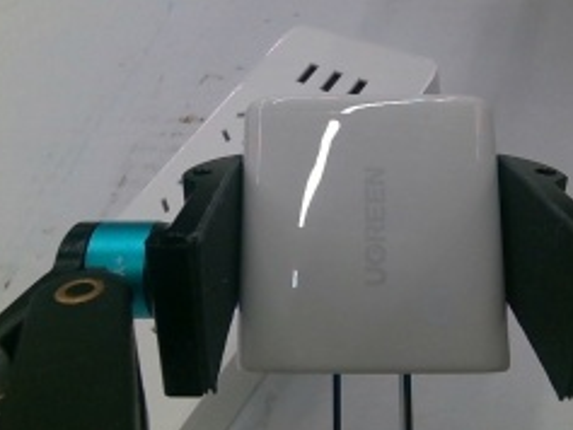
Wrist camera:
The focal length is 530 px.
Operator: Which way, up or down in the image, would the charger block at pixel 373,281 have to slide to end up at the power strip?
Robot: Up
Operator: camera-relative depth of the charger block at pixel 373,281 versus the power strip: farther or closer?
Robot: Closer
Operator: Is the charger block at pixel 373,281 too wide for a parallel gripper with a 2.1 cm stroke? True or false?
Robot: True
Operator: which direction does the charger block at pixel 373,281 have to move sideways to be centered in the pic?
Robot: Left
